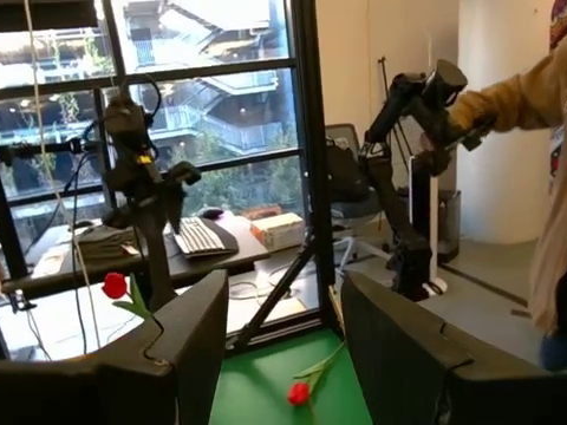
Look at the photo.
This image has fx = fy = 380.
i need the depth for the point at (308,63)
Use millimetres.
Depth: 741 millimetres.
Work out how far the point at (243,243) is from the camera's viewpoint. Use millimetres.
About 1343 millimetres from the camera.
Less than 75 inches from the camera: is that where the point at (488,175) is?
no
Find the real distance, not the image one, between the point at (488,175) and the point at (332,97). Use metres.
Estimated: 1.462 metres.
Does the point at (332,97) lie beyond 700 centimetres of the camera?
no
